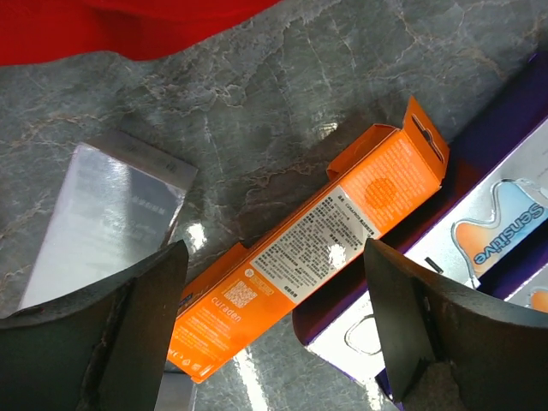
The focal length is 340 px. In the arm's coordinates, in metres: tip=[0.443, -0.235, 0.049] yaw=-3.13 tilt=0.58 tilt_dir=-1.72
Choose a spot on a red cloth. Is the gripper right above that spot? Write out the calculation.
Red cloth: at (40, 30)
Where the gripper would land: (274, 245)
Gap right in the image ~ -0.079 m
Gap up in the image ~ 0.086 m
Image right, in the arm's axes = (cos(yaw), sin(yaw)) = (cos(-3.13), sin(-3.13)) = (-1.000, -0.012)
Image up, in the arm's axes = (-sin(yaw), cos(yaw)) = (0.012, -1.000)
Move = gap right * image right + gap up * image up = -0.079 * (-1.000, -0.012) + 0.086 * (0.012, -1.000) = (0.080, -0.085) m
Goal = tip + move = (0.443, -0.235) + (0.080, -0.085) = (0.523, -0.320) m
Length of the move = sqrt(0.080**2 + (-0.085)**2) = 0.117 m
Lined up (within 0.02 m)? 0.117 >= 0.02, so no
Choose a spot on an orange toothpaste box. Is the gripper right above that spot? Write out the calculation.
Orange toothpaste box: at (392, 167)
Where the gripper would land: (274, 245)
Gap right in the image ~ 0.051 m
Gap up in the image ~ 0.034 m
Image right, in the arm's axes = (cos(yaw), sin(yaw)) = (cos(-3.13), sin(-3.13)) = (-1.000, -0.012)
Image up, in the arm's axes = (-sin(yaw), cos(yaw)) = (0.012, -1.000)
Move = gap right * image right + gap up * image up = 0.051 * (-1.000, -0.012) + 0.034 * (0.012, -1.000) = (-0.051, -0.035) m
Goal = tip + move = (0.443, -0.235) + (-0.051, -0.035) = (0.392, -0.270) m
Length of the move = sqrt((-0.051)**2 + (-0.035)**2) = 0.062 m
Lined up (within 0.02 m)? 0.062 >= 0.02, so no
